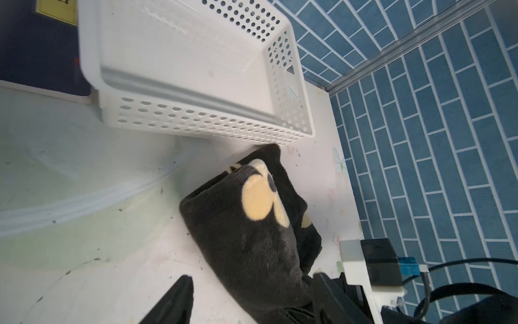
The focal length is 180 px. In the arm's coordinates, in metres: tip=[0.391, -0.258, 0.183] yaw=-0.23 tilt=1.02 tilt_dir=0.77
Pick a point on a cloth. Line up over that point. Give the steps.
Cloth: at (252, 230)
Going straight down, the gripper lands at: (161, 250)
Gap right in the picture: about 0.062 m
Gap up in the picture: about 0.021 m
Picture right, in the arm's axes = (cos(yaw), sin(yaw)) = (cos(-0.23), sin(-0.23)) = (0.974, -0.228)
Picture up, in the arm's axes = (-sin(yaw), cos(yaw)) = (0.228, 0.974)
Move = gap right * picture right + gap up * picture up = 0.062 * (0.974, -0.228) + 0.021 * (0.228, 0.974) = (0.065, 0.006) m
Target = tip + move = (0.391, -0.258) + (0.065, 0.006) = (0.456, -0.252) m
Distance to move = sqrt(0.065^2 + 0.006^2) = 0.065 m
Lined up before the move (within 0.02 m)? 0.065 >= 0.02, so no
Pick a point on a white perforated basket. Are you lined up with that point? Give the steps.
White perforated basket: at (191, 68)
Going straight down, the gripper lands at: (161, 250)
Gap right in the picture: about 0.002 m
Gap up in the picture: about 0.254 m
Picture right, in the arm's axes = (cos(yaw), sin(yaw)) = (cos(-0.23), sin(-0.23)) = (0.974, -0.228)
Picture up, in the arm's axes = (-sin(yaw), cos(yaw)) = (0.228, 0.974)
Move = gap right * picture right + gap up * picture up = 0.002 * (0.974, -0.228) + 0.254 * (0.228, 0.974) = (0.060, 0.247) m
Target = tip + move = (0.391, -0.258) + (0.060, 0.247) = (0.451, -0.011) m
Distance to move = sqrt(0.060^2 + 0.247^2) = 0.254 m
Lined up (within 0.02 m)? 0.254 >= 0.02, so no
